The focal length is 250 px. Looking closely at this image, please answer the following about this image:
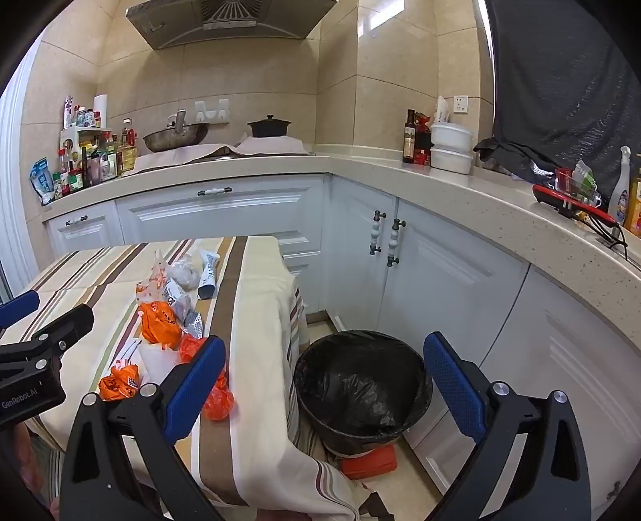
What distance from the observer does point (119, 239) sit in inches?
25.99

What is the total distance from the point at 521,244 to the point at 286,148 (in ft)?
2.79

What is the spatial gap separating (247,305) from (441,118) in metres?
1.06

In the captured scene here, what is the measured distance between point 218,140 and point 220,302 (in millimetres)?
1132

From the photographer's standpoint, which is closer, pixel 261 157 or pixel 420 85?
pixel 261 157

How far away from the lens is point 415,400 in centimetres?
41.3

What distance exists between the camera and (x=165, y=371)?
0.18 meters

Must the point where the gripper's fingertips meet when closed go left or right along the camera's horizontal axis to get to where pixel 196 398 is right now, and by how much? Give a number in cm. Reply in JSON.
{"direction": "left", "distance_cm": 4.8}

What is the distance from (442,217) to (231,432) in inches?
17.76

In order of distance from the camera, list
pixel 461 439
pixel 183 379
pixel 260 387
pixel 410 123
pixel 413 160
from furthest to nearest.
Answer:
pixel 413 160
pixel 410 123
pixel 461 439
pixel 260 387
pixel 183 379

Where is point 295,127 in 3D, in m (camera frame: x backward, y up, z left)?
(-1.211, 0.795, 0.161)

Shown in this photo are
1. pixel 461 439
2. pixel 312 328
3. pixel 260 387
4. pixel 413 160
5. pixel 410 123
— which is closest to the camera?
pixel 260 387

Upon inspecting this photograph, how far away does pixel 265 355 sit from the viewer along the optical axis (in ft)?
0.85

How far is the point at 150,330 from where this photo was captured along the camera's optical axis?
0.23 meters

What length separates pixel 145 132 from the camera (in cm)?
90.6

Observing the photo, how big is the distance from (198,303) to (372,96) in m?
0.97

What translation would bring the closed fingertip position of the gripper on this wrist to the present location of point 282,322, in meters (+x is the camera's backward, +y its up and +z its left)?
(-0.192, -0.035, 0.056)

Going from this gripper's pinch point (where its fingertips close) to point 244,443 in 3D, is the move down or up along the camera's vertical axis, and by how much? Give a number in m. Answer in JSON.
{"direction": "down", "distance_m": 0.111}

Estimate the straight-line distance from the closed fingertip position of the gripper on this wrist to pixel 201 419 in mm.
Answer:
161

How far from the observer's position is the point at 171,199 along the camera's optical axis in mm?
686

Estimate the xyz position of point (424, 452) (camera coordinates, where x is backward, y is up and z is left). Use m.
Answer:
(-0.503, -0.511, -0.280)

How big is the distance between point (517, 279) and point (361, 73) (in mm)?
935

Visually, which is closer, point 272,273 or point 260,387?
point 260,387

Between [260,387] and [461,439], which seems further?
[461,439]

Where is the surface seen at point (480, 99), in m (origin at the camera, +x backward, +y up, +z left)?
(-0.674, 0.698, -0.645)

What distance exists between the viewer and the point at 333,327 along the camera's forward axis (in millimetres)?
1152

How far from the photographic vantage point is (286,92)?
1.09 meters
